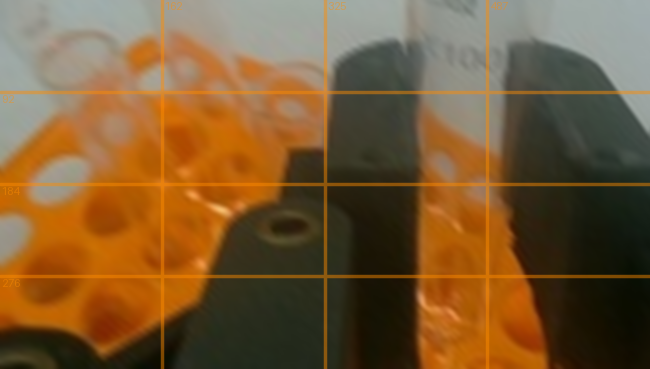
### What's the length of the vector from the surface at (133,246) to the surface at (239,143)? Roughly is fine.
Around 0.04 m, point to point.

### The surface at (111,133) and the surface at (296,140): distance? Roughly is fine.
Close to 0.05 m.

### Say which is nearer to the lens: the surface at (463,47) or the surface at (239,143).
The surface at (463,47), it seems.

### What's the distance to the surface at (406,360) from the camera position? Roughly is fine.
Looks like 0.08 m.

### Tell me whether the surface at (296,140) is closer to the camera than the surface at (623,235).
No

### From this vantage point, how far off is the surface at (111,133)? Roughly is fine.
Approximately 0.22 m.

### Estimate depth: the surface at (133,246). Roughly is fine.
About 0.20 m.

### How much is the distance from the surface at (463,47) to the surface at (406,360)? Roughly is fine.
Estimated: 0.03 m.

